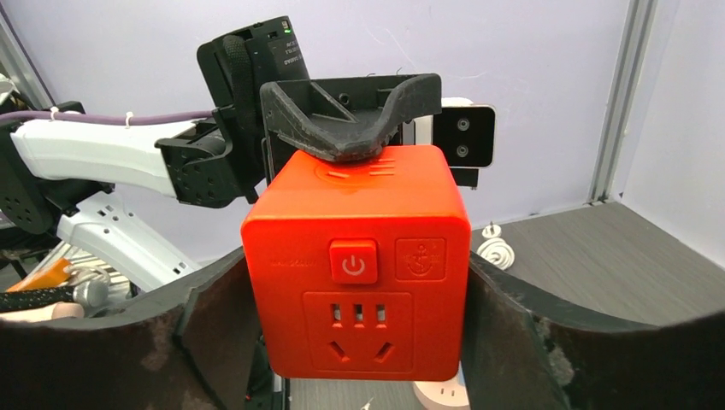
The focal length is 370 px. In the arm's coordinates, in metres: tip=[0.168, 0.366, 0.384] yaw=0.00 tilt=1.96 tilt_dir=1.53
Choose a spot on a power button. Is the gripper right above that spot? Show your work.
Power button: at (352, 263)
Spot straight below the gripper: (356, 247)
Offset right in the image ≈ 0.003 m
Offset up in the image ≈ -0.046 m
Image right, in the arm's axes = (cos(yaw), sin(yaw)) = (cos(0.00), sin(0.00)) = (1.000, 0.000)
Image up, in the arm's axes = (-sin(yaw), cos(yaw)) = (0.000, 1.000)
Move = offset right · image right + offset up · image up = 0.003 · (1.000, 0.000) + (-0.046) · (0.000, 1.000) = (0.003, -0.046) m
Target = tip + move = (0.168, 0.366) + (0.003, -0.046) = (0.171, 0.320) m
Length of the move = √(0.003² + (-0.046)²) = 0.046 m
Lined up (within 0.02 m)? 0.046 ≥ 0.02, so no
